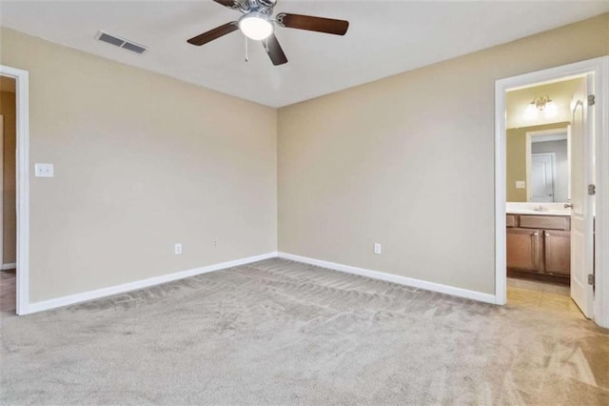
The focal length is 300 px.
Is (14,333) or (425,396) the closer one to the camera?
(425,396)

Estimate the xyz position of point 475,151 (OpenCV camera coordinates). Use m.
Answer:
(1.66, -0.51, 2.95)

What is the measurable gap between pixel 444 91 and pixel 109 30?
3.18 m

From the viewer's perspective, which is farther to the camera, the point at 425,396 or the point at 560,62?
the point at 560,62

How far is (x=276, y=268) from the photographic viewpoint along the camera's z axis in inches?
166

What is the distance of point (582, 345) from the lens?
82.0 inches

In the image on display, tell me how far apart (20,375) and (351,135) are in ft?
12.0

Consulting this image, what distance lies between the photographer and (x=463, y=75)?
9.87 ft

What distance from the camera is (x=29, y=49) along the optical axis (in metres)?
2.66

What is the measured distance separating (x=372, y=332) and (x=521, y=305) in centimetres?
160

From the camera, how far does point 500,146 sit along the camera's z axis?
9.15 feet

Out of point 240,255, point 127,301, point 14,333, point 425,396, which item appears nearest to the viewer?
point 425,396

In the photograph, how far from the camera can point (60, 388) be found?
5.41ft

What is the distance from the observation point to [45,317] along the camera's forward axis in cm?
258

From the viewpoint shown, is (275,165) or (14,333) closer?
(14,333)

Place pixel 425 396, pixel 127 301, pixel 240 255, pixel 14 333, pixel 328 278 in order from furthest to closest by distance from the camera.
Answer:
1. pixel 240 255
2. pixel 328 278
3. pixel 127 301
4. pixel 14 333
5. pixel 425 396

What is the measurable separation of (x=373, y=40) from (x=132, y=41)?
2182 mm

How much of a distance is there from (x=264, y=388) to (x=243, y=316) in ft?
3.24

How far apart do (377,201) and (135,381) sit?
292cm

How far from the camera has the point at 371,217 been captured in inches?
149

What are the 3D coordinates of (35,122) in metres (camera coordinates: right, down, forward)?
(-2.40, -0.72, 2.70)

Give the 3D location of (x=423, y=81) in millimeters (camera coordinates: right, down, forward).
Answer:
(1298, -1319, 3285)

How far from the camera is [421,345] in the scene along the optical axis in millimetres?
2100
